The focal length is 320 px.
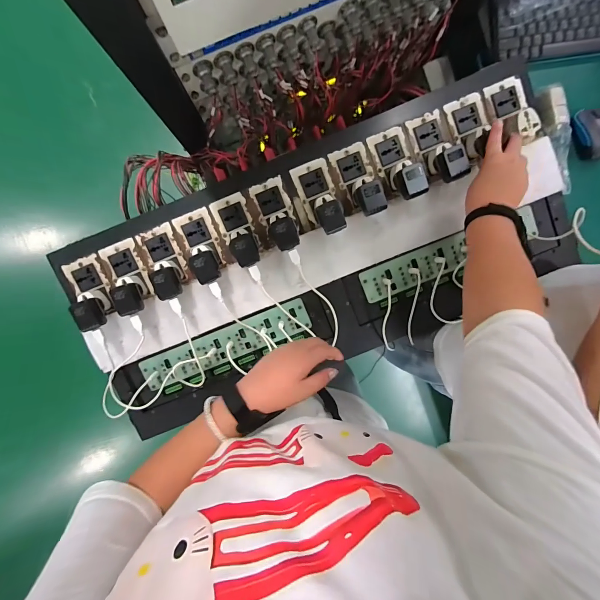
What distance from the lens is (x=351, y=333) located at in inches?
22.87

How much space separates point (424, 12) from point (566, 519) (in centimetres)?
67.6

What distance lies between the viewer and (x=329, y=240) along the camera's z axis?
554 mm

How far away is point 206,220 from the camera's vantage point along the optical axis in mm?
549

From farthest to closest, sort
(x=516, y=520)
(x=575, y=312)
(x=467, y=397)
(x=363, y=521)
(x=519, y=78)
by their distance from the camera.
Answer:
(x=519, y=78)
(x=575, y=312)
(x=467, y=397)
(x=363, y=521)
(x=516, y=520)

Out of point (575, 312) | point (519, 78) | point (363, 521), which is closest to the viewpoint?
point (363, 521)

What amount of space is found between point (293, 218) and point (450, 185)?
0.910 feet

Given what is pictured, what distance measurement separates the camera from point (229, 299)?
1.844 feet

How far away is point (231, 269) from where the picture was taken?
1.822 feet

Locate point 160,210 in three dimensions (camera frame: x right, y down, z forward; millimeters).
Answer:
(-260, -167, 588)

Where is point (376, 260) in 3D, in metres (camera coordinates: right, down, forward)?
(0.136, -0.071, 0.559)

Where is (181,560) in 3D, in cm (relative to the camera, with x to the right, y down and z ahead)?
(-8.2, 17.9, 21.7)

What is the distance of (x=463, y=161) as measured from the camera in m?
0.493

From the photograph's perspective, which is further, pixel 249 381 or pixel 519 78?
pixel 519 78

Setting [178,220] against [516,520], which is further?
[178,220]

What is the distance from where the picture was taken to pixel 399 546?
0.662ft

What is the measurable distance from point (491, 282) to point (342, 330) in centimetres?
26.1

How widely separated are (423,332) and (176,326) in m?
0.467

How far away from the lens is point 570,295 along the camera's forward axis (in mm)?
422

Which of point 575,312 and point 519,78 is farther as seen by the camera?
point 519,78

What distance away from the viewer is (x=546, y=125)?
564mm

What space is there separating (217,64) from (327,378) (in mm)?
489

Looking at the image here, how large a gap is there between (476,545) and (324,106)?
676 millimetres
